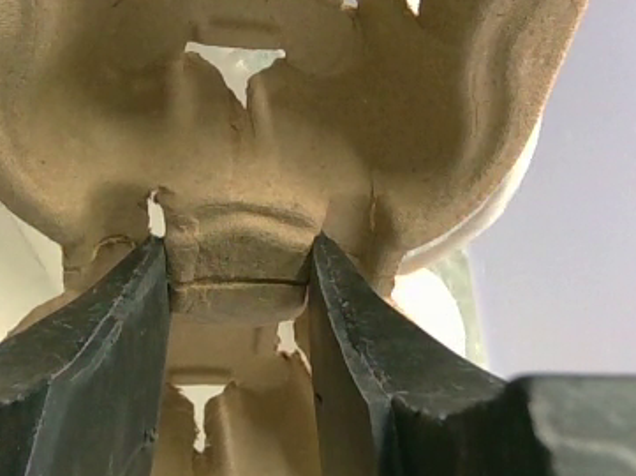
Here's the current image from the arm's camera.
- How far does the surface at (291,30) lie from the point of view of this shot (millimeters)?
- Estimated at 135mm.
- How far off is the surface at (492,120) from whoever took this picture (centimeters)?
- It's about 12.8cm away.
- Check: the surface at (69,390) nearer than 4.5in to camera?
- Yes
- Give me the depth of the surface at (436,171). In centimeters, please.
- Approximately 13.7cm.
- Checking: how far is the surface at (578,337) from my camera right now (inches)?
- That's 28.4in.
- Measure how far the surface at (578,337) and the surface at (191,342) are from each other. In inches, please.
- It comes to 25.3in.
